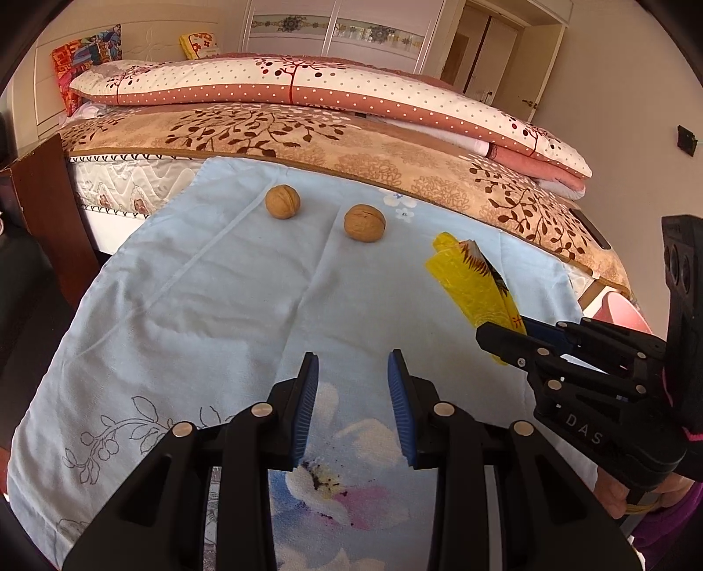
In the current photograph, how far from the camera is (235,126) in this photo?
0.398m

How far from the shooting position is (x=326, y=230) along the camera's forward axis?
0.255m

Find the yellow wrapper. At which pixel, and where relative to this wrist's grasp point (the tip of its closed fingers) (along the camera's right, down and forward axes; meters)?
(470,281), offset (0.071, -0.040, 0.021)

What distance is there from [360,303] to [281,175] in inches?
7.60

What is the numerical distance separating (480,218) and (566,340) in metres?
0.339

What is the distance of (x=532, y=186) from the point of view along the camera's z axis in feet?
1.823

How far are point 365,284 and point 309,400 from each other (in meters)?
0.133

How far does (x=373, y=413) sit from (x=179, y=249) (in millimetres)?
199

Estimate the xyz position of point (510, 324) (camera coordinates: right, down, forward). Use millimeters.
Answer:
(98, 22, 146)

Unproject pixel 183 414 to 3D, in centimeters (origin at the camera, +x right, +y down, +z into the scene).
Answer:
(-9.6, 7.1, 11.9)

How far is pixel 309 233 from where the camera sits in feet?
0.812

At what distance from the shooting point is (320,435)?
0.441 feet

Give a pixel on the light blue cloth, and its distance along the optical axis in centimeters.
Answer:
(198, 308), 16.8 centimeters

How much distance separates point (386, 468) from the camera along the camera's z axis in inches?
5.04

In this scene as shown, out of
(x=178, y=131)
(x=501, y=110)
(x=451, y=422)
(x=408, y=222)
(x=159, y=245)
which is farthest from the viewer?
(x=501, y=110)

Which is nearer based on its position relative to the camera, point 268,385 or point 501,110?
point 268,385

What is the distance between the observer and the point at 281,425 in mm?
74

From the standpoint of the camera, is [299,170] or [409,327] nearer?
[409,327]

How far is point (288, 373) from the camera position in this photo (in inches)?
6.14
